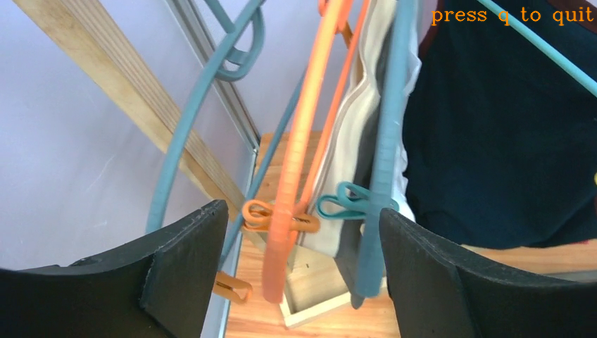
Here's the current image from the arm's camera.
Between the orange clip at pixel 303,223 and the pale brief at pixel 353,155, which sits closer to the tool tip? the orange clip
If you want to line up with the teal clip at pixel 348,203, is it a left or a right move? right
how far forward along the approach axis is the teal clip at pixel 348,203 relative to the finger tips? around 3.2 cm
